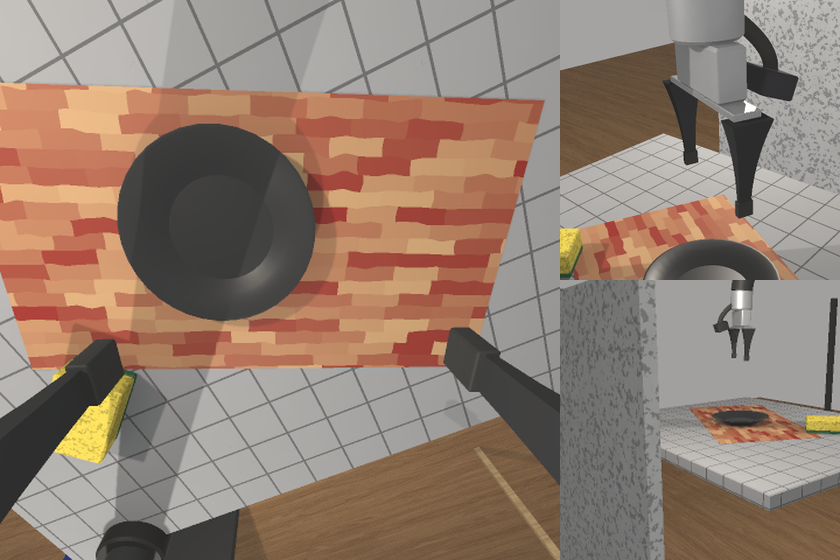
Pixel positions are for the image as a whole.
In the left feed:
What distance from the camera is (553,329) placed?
29.7cm

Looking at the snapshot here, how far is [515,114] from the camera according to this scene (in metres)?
0.229

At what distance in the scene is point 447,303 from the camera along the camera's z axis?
0.284 metres

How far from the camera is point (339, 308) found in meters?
0.284

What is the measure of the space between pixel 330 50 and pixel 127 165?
0.187 meters

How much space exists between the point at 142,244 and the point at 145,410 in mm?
200

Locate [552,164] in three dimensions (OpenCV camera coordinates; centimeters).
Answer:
(24.2, -10.3, 24.2)

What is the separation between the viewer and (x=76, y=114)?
8.86 inches

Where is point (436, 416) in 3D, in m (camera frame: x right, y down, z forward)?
(0.190, 0.165, 0.333)

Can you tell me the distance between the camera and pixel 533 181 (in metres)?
0.247

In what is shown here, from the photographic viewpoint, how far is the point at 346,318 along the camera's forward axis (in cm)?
28.8

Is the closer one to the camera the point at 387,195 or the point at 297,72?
the point at 297,72

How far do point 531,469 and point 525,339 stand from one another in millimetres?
2174

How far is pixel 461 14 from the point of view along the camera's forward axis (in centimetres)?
20.7

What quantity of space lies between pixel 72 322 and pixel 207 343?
0.134 m
